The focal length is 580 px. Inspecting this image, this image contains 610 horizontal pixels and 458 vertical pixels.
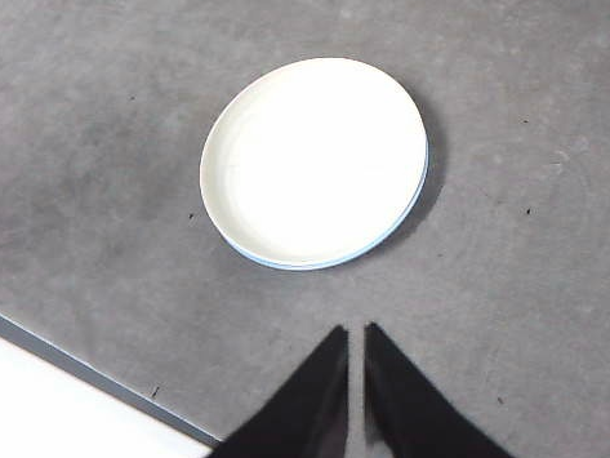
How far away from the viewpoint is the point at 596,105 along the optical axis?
0.47m

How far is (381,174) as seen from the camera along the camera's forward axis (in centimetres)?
49.2

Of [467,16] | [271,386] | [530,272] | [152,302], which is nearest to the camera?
[530,272]

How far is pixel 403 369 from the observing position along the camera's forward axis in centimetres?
10.0

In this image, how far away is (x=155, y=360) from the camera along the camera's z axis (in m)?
0.49

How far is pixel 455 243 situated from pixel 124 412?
11.60 inches

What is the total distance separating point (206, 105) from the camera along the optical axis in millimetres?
607

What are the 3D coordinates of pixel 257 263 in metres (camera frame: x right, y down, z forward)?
(-0.041, 0.030, 0.507)

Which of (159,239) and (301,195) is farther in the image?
(159,239)

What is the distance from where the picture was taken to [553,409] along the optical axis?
38.4cm

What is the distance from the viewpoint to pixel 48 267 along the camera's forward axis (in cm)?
57.1

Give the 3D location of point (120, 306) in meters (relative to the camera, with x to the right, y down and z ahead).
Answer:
(-0.160, 0.067, 0.528)

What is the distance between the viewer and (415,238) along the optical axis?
0.47m

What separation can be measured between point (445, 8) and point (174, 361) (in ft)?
1.37

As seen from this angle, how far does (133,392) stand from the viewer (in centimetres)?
49.0

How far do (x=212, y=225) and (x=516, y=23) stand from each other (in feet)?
1.12

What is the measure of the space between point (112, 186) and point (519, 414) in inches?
16.76

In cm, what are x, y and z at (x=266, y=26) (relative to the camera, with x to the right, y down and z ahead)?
(-4.2, -22.1, 63.2)

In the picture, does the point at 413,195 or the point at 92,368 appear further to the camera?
the point at 92,368

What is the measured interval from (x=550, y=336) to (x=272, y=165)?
276mm

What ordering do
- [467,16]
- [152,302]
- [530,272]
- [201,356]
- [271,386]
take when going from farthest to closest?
[467,16] → [152,302] → [201,356] → [271,386] → [530,272]

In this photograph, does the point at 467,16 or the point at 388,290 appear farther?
the point at 467,16

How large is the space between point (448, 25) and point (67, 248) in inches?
16.73
